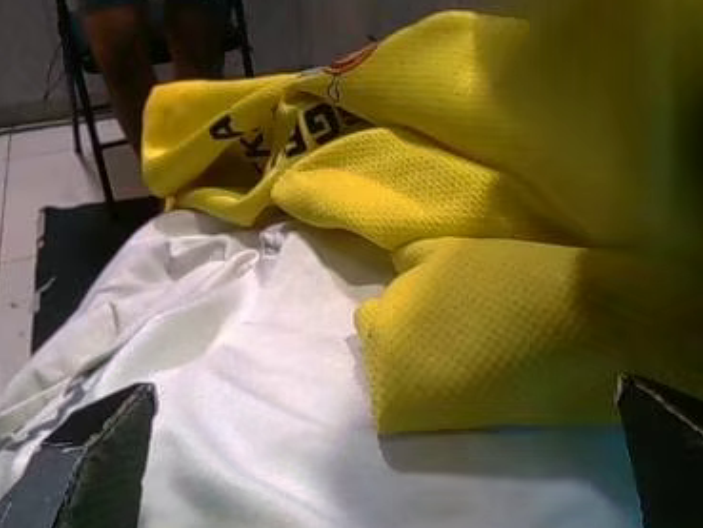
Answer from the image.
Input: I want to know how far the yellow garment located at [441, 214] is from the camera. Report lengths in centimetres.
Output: 20.5 centimetres
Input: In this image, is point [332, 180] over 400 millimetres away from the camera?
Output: No
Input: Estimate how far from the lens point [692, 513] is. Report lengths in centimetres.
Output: 9.1 centimetres
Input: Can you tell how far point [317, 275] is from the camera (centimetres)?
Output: 22.1 centimetres
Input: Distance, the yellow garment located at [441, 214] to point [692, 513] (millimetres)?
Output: 122 millimetres
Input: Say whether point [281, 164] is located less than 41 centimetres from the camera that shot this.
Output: Yes
